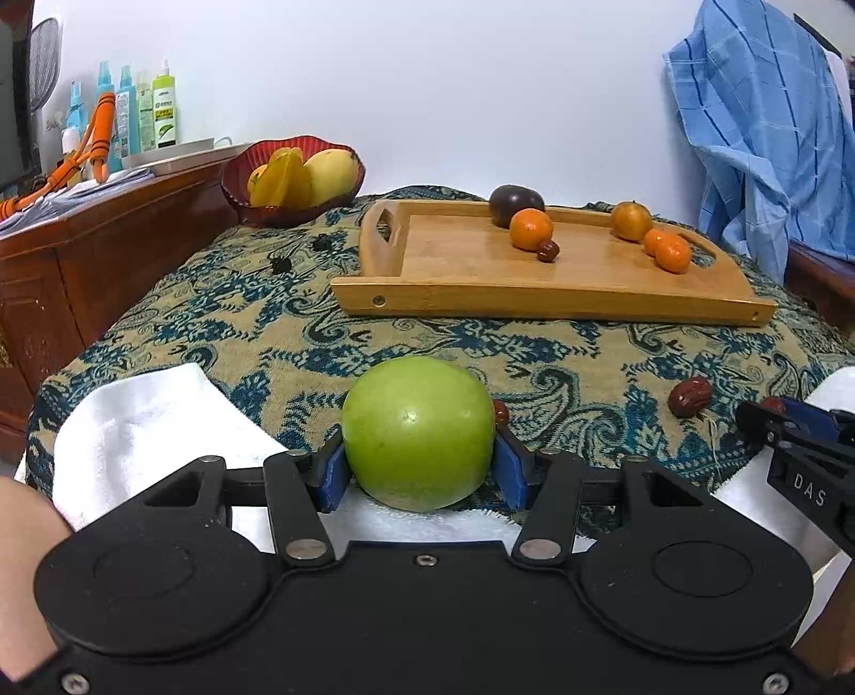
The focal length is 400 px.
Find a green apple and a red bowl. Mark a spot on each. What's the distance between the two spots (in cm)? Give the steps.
Green apple: at (417, 433), depth ~ 11.5 cm
Red bowl: at (283, 216), depth ~ 49.4 cm
Offset across the image ~ 26.6 cm
Depth offset = 49.4 - 11.5 = 37.9 cm
Total distance = sqrt(offset across the image**2 + depth offset**2) = sqrt(26.6**2 + 37.9**2) = 46.3 cm
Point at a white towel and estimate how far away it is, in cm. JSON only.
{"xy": [145, 423], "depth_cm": 16.5}
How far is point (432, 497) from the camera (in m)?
0.121
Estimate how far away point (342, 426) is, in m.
0.128
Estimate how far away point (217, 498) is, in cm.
7.5
